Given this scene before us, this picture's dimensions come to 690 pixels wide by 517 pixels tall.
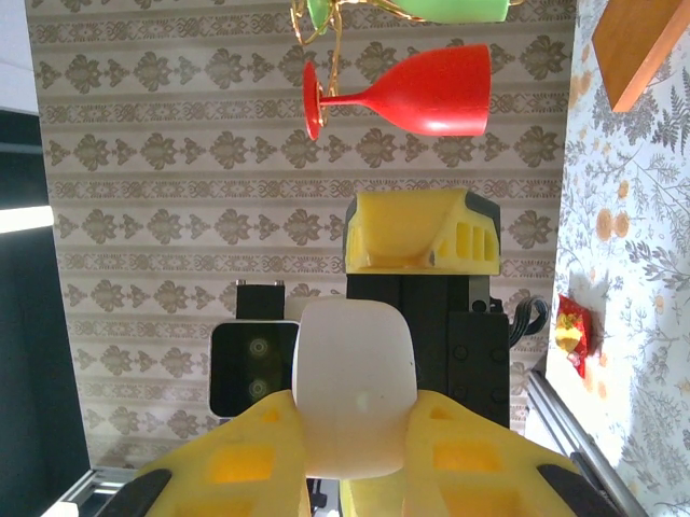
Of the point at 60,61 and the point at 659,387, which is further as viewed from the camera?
the point at 60,61

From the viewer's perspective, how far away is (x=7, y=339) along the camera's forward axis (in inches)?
85.58

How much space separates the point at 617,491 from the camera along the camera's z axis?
461 mm

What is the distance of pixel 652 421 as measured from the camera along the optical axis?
405 mm

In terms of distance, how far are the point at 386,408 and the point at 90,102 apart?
0.918 meters

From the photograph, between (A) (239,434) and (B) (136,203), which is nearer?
(A) (239,434)

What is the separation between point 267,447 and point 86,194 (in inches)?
35.99

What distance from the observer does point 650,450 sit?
1.338 ft

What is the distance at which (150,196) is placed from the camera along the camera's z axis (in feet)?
2.641

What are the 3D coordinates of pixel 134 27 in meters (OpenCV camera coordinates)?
(-0.386, -0.416, 0.750)

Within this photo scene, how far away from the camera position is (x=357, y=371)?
85 mm

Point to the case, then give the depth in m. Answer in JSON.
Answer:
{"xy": [354, 377], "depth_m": 0.085}

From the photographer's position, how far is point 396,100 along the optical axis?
0.389m

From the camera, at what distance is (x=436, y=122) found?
0.389 metres

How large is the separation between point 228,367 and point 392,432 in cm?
11.5

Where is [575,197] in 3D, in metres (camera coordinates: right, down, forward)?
(0.322, -0.086, 0.593)

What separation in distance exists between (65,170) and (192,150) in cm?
26.9

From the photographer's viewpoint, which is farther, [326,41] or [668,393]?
[326,41]
